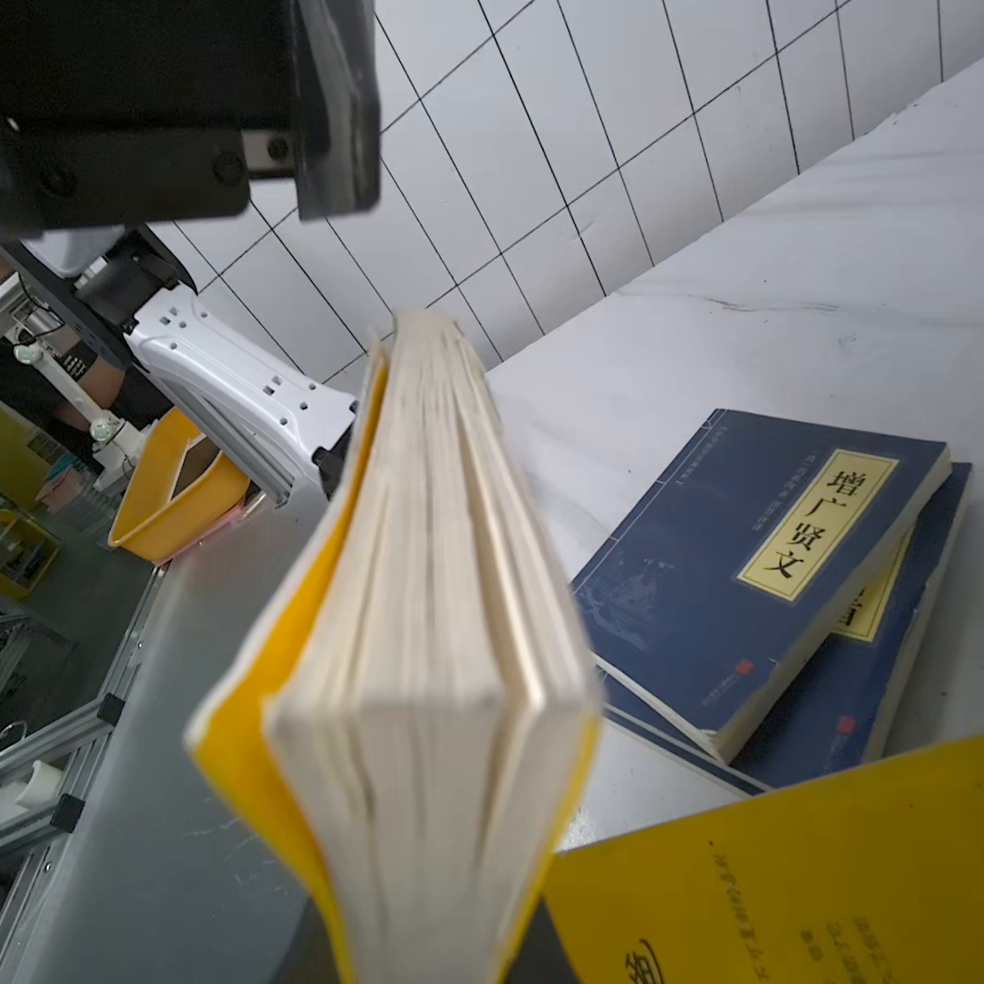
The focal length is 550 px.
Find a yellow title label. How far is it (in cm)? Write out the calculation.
Location: (826, 510)
Edge pixels: (764, 590), (870, 454)
Size in the image = sqrt((870 - 764)^2 + (590 - 454)^2) = 172 px
Actual size: about 9.1 cm
Distance from the camera = focal length * actual size / size in the image = 550 * 9.1 / 172 = 29.1 cm
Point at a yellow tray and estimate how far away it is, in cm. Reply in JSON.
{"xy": [208, 476], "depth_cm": 76.2}
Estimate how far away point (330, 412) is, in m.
0.411
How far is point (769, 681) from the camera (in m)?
0.251
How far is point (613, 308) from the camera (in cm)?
59.5
